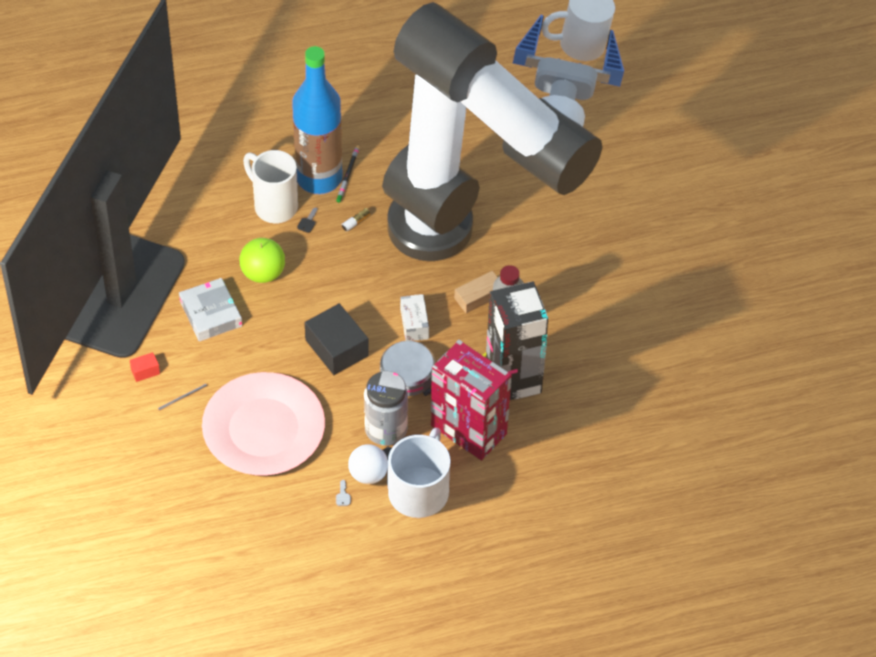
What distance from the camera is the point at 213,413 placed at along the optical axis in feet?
12.558

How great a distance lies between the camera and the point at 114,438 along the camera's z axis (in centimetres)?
381.5

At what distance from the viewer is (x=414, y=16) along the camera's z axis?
3.703 meters

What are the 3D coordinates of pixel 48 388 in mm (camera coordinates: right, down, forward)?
(-597, 92, 3865)

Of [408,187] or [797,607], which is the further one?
[408,187]

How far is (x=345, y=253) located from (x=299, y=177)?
15.6cm

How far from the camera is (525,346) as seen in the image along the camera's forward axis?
375.4 cm

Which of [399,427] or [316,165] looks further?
[316,165]

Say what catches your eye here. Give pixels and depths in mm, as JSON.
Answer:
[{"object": "box", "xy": [210, 309], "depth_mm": 3923}]

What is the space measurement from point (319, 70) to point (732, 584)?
1.004 metres

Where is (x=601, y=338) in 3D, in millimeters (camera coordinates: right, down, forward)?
(256, 15, 3936)

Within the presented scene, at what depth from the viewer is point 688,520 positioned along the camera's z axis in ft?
12.298

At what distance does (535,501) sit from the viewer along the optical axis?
3763mm

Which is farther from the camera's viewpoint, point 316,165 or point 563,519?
point 316,165

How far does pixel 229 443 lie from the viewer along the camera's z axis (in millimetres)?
3804

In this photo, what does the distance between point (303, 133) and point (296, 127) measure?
17 millimetres

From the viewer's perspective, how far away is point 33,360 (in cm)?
371.6

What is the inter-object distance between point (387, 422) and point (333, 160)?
50.3cm
